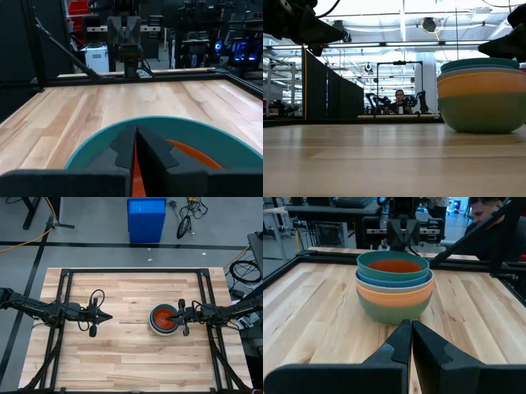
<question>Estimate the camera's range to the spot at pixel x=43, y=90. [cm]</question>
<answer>65.8 cm</answer>
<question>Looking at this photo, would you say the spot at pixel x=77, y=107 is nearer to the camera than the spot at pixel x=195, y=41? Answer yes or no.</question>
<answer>yes</answer>
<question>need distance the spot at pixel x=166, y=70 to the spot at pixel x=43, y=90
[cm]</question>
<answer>54.6 cm</answer>
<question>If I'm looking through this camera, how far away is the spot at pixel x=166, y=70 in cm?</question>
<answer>84.8 cm</answer>
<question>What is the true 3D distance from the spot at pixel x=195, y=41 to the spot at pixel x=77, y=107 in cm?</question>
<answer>238.2 cm</answer>
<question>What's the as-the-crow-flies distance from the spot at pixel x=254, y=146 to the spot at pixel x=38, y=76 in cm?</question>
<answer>70.1 cm</answer>
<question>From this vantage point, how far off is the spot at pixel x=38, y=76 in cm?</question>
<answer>67.1 cm</answer>
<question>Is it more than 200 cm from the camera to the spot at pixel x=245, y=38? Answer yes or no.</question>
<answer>yes</answer>
